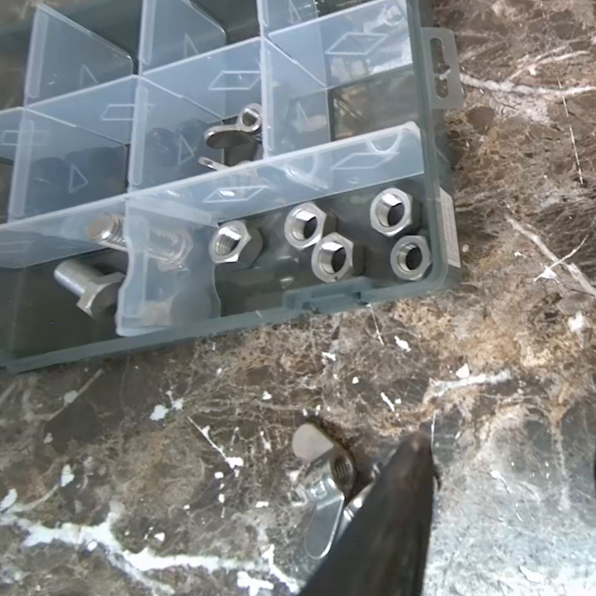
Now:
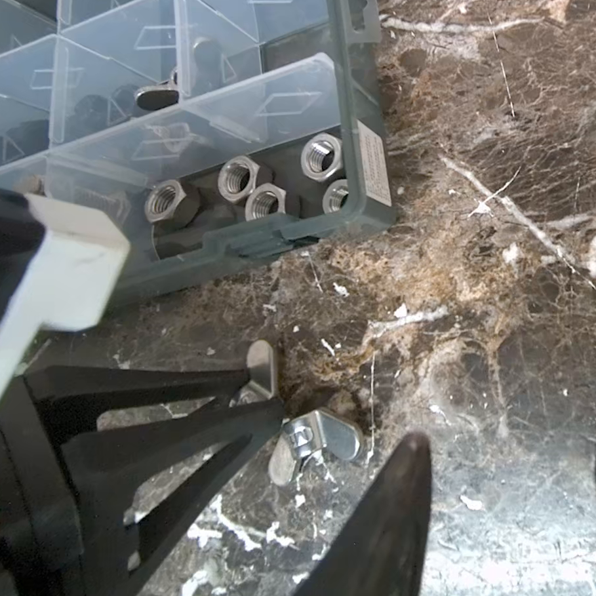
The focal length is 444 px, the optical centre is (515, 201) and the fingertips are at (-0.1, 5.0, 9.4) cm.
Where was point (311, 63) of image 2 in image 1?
[399, 131]
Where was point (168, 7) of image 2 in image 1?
[251, 57]
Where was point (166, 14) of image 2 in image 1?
[246, 62]
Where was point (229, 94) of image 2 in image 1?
[314, 153]
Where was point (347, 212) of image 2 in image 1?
[429, 280]
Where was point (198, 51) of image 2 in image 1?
[279, 102]
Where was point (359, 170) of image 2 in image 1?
[440, 238]
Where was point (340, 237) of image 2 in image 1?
[405, 292]
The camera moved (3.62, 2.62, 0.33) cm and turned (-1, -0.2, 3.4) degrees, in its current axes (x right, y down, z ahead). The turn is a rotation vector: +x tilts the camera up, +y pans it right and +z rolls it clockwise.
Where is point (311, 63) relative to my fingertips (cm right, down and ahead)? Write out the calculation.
In image 1: (399, 131)
Lens distortion: small
Without the rotation = (399, 131) rotated by (1, 0.2, -3.4) degrees = (396, 130)
Parallax in x = 396 − 311 = 85 px
Pixels from centre = 396 − 515 = -119 px
Depth = (focal length × move right − pixels from centre × move ahead) ÷ parallax = (444 × 3.62 − (-119) × 0.33) ÷ 85 = (1607.28 − (-39.27)) ÷ 85 = 1646.55 ÷ 85 = 19.4 cm
Right of the camera ≈ -9.0 cm
Down from the camera ≈ -5.7 cm
Offset = (right, down, depth) − fingertips = (-9.0, -5.7, 19.4) − (-0.1, 5.0, 9.4) = (-8.9, -10.7, 10.0) cm
Between the fingers? no
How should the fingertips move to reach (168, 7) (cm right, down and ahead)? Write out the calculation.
In image 1: (251, 57)
Lens distortion: small
Without the rotation = (251, 57) rotated by (1, 0.2, -3.4) degrees = (243, 65)
Parallax in x = 243 − 168 = 75 px
Pixels from centre = 243 − 515 = -272 px
Depth = (focal length × move right − pixels from centre × move ahead) ÷ parallax = (444 × 3.62 − (-272) × 0.33) ÷ 75 = (1607.28 − (-89.76)) ÷ 75 = 1697.04 ÷ 75 = 22.6 cm
Right of the camera ≈ -17.8 cm
Down from the camera ≈ -9.4 cm
Offset = (right, down, depth) − fingertips = (-17.8, -9.4, 22.6) − (-0.1, 5.0, 9.4) = (-17.7, -14.4, 13.2) cm
Between the fingers? no
